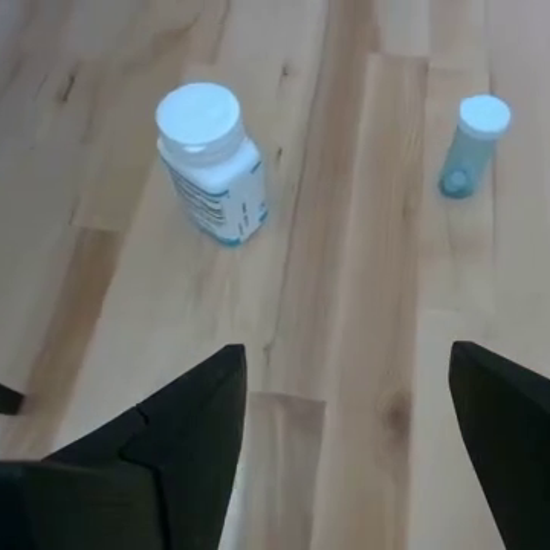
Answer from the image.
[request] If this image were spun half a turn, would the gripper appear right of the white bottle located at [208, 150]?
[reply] no
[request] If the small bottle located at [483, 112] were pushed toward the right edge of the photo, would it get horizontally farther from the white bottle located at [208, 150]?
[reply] yes
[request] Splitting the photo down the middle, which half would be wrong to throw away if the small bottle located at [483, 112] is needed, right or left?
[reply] right
